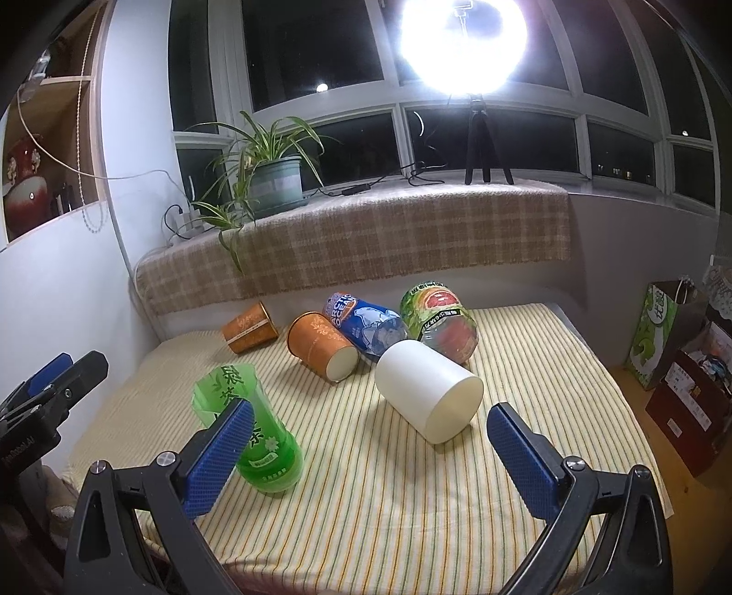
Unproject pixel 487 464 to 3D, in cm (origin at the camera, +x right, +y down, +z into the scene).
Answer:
(10.7, 13.3, 21.3)

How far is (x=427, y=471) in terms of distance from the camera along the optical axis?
22.3 cm

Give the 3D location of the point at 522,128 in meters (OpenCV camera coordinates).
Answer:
(0.703, -0.854, 0.921)

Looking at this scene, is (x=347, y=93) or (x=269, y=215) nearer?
(x=269, y=215)

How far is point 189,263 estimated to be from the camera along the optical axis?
48.3 centimetres

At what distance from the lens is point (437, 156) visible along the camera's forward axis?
1.040 m

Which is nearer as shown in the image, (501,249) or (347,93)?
(501,249)

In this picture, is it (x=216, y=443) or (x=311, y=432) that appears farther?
(x=311, y=432)

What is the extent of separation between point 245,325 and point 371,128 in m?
1.013

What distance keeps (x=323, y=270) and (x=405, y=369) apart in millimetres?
273

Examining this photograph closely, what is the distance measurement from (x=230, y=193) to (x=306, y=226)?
913 mm

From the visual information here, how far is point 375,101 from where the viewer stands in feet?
2.958

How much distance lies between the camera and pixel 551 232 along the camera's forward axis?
1.303 feet

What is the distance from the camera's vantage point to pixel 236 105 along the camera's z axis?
35.38 inches

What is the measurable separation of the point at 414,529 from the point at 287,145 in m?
0.674

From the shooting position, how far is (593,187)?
0.943m

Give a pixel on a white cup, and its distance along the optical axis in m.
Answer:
[428,396], 0.223 m

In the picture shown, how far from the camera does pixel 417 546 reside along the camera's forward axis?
0.161 meters
